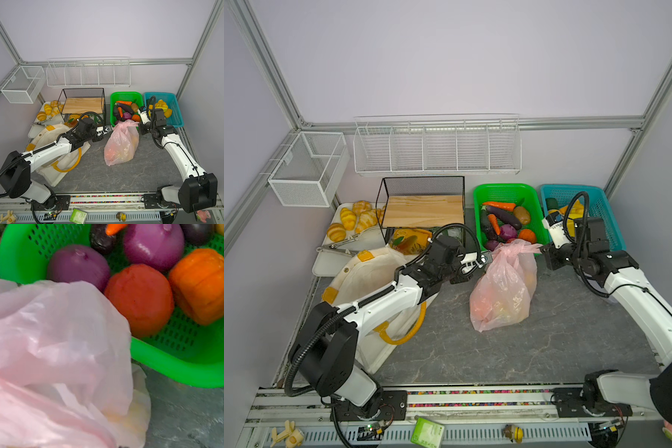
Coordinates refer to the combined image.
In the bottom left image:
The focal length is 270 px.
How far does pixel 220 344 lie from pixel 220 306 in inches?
1.41

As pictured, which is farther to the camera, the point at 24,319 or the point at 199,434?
the point at 199,434

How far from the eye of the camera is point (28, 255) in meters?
0.277

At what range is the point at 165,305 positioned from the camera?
0.269 meters

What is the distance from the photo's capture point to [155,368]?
0.724 ft

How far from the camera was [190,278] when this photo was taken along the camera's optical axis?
0.265m

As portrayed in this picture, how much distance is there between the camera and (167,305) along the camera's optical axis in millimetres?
270

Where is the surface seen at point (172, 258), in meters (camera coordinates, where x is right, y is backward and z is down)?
(0.070, -0.300, -0.083)

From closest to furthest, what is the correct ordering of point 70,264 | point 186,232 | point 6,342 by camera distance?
1. point 6,342
2. point 70,264
3. point 186,232

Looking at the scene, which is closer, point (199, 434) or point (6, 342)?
point (6, 342)

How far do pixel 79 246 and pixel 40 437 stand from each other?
244 mm

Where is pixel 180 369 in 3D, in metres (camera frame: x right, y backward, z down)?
(0.054, -0.215, 0.024)

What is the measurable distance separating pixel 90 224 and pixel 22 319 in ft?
0.834

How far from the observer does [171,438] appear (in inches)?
11.50

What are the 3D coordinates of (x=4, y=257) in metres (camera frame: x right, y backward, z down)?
(-0.104, -0.253, -0.071)

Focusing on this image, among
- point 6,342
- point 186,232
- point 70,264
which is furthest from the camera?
point 186,232

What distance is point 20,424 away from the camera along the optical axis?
0.092 m

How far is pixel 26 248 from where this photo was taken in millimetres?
272

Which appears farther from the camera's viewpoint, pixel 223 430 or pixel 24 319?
pixel 223 430

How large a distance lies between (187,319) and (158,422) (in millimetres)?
116

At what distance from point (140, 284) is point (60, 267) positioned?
0.293 feet

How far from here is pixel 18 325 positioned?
0.326ft

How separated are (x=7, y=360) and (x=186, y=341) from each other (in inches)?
9.95
